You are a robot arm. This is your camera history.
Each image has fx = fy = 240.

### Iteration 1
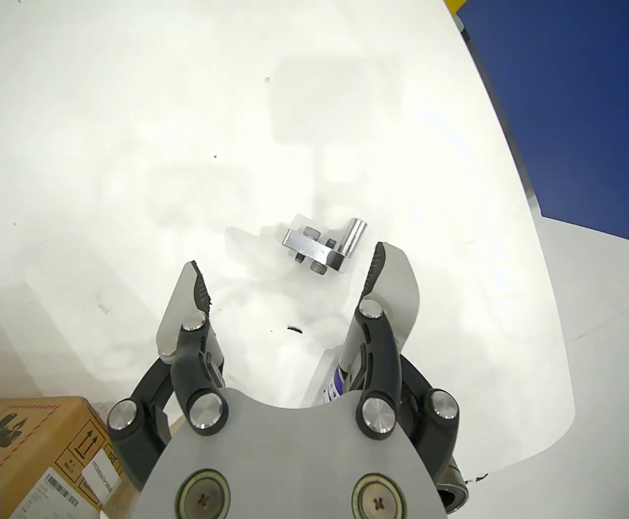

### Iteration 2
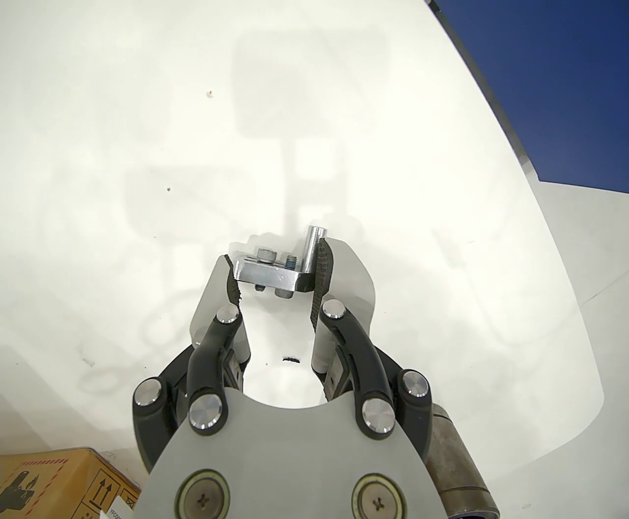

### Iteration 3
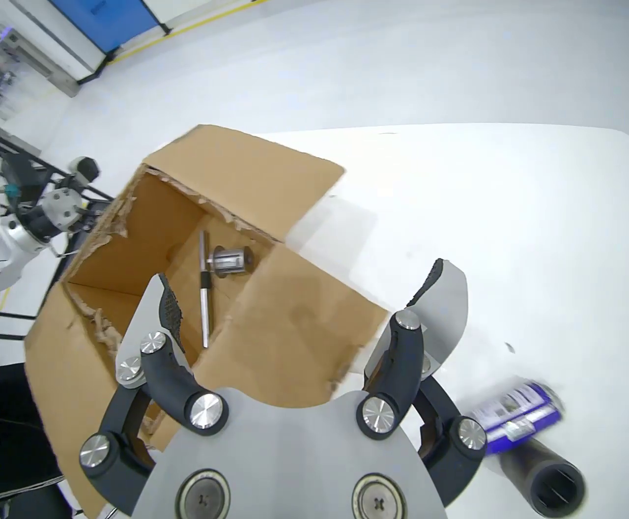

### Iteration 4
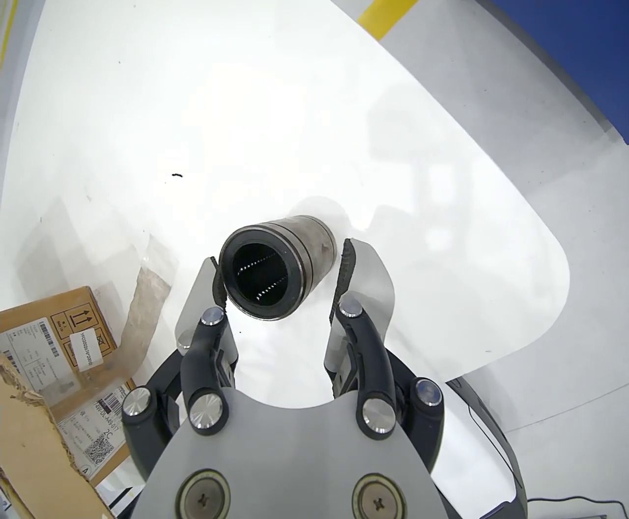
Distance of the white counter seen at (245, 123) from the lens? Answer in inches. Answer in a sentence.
In this image, the depth of the white counter seen at (245, 123) is roughly 7.1 in.
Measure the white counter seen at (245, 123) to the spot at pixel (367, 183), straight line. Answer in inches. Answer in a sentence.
From the white counter seen at (245, 123) to the spot at pixel (367, 183) it is 4.1 in.
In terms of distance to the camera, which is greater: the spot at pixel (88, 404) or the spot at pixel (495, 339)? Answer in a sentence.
From the camera's viewpoint, the farther of the spot at pixel (88, 404) and the spot at pixel (495, 339) is the spot at pixel (88, 404).
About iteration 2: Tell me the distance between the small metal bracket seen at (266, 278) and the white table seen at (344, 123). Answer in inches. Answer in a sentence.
Between the small metal bracket seen at (266, 278) and the white table seen at (344, 123), the distance is 3.3 in.
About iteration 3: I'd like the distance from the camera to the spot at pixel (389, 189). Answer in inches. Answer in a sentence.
The range from the camera to the spot at pixel (389, 189) is 14.9 in.
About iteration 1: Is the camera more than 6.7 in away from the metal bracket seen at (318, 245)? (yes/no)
no
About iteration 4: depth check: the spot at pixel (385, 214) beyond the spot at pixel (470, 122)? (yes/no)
no
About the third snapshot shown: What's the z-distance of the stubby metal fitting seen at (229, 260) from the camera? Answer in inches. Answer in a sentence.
In camera coordinates, the stubby metal fitting seen at (229, 260) has a depth of 15.5 in.
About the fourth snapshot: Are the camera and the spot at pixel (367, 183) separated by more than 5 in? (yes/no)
yes
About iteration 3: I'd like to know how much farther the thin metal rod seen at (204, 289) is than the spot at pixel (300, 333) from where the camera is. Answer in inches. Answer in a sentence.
The depth gap between the spot at pixel (300, 333) and the farther thin metal rod seen at (204, 289) is 8.4 in.
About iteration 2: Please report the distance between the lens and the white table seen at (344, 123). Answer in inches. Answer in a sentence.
The white table seen at (344, 123) appears at a camera distance of 4.4 in.
